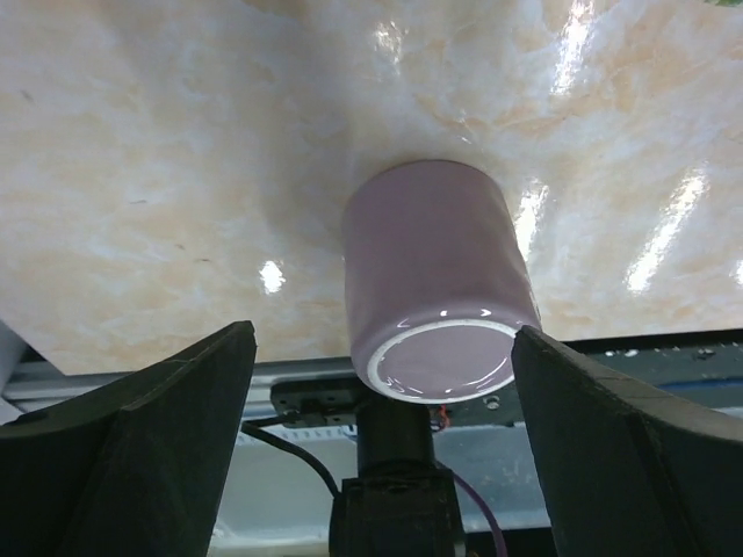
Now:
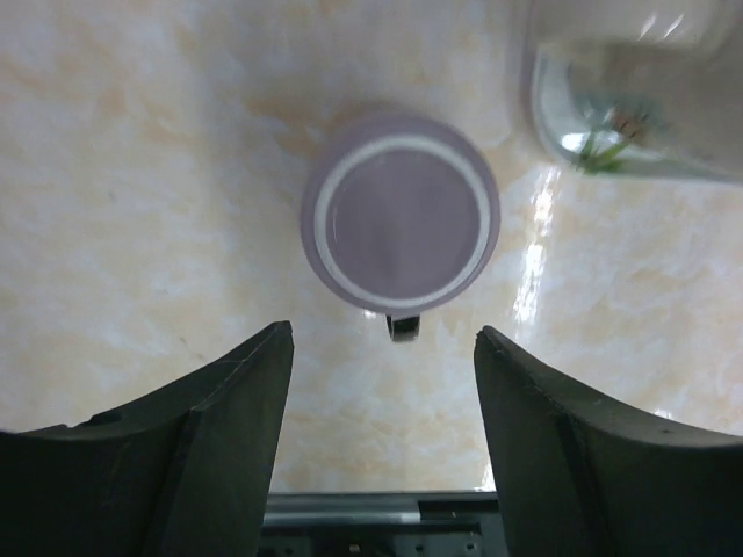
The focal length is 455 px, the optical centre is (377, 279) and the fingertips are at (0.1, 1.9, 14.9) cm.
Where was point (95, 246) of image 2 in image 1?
[39, 161]
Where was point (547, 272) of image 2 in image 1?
[623, 136]
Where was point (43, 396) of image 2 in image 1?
[55, 305]
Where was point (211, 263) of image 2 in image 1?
[185, 167]
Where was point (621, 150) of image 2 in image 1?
out of view
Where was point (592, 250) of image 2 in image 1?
[692, 103]
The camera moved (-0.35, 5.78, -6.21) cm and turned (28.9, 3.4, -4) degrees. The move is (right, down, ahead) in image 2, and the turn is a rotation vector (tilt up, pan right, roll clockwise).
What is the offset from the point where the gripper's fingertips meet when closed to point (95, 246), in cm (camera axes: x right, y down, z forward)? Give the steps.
Same point in image 1: (39, 161)
Lens distortion: small
Corrected for the turn = (39, 161) rotated by (-28.9, -3.4, 4) degrees = (2, 370)
Parallax in y = 370 - 246 = 124 px
Pixels from centre = 370 - 279 = 91 px
Depth = (focal length * move down - pixels from centre * move ahead) / parallax = (455 * 5.78 - 91 * (-6.21)) / 124 = (2629.9 - (-565.11)) / 124 = 3195.01 / 124 = 25.8 cm
Right of the camera ≈ -16.2 cm
Down from the camera ≈ -1.9 cm
Offset = (right, down, depth) - fingertips = (-16.2, -1.9, 25.8) - (0.1, 1.9, 14.9) = (-16.3, -3.8, 10.9) cm
Between the fingers? no
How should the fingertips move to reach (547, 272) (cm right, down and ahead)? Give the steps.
Same point in image 1: (623, 136)
Lens distortion: small
Corrected for the turn = (623, 136) rotated by (-28.9, -3.4, 4) degrees = (586, 388)
Parallax in y = 388 - 272 = 116 px
Pixels from centre = 388 - 279 = 109 px
Depth = (focal length * move down - pixels from centre * move ahead) / parallax = (455 * 5.78 - 109 * (-6.21)) / 116 = (2629.9 - (-676.89)) / 116 = 3306.79 / 116 = 28.5 cm
Right of the camera = (x - centre x) * depth / focal length = (547 - 377) * 28.5 / 455 = 10.6 cm
Down from the camera = (y - centre y) * depth / focal length = (272 - 279) * 28.5 / 455 = -0.4 cm
Offset = (right, down, depth) - fingertips = (10.6, -0.4, 28.5) - (0.1, 1.9, 14.9) = (10.5, -2.3, 13.6) cm
Between the fingers? no
